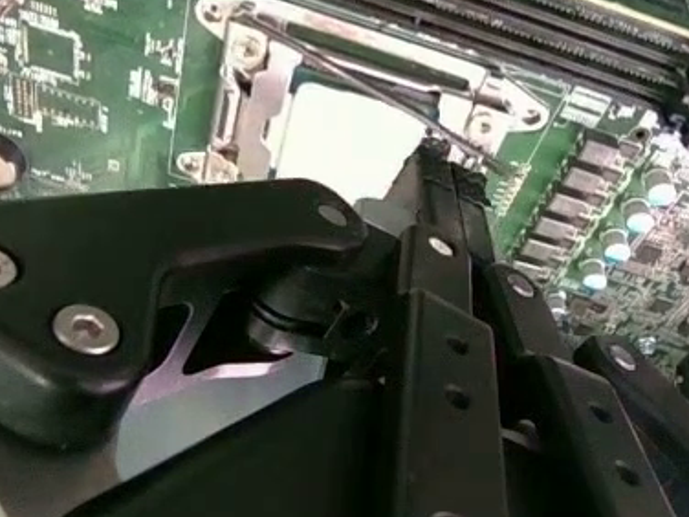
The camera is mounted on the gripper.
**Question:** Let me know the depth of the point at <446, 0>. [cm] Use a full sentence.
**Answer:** Relative to the camera, the point at <446, 0> sits at a depth of 18.2cm.

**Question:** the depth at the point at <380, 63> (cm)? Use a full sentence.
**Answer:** In camera coordinates, the point at <380, 63> has a depth of 20.1cm.

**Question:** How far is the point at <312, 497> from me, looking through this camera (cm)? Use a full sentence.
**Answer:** The point at <312, 497> is at a depth of 7.0cm.

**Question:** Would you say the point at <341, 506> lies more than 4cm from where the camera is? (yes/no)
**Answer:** yes

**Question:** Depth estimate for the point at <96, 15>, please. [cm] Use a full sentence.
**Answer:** Relative to the camera, the point at <96, 15> sits at a depth of 20.6cm.

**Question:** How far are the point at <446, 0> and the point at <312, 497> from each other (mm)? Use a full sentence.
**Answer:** The segment joining the point at <446, 0> and the point at <312, 497> has a length of 146mm.

